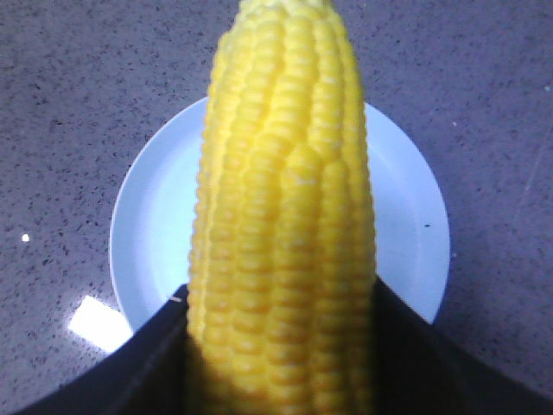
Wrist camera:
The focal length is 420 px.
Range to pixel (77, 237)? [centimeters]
25.8 cm
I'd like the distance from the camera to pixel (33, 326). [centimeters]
24.4 cm
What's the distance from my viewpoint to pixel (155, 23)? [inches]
11.8 in
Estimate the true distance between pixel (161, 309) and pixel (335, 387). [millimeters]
41 mm
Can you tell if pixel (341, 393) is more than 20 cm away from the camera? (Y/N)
N
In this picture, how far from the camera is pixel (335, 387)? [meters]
0.082 m
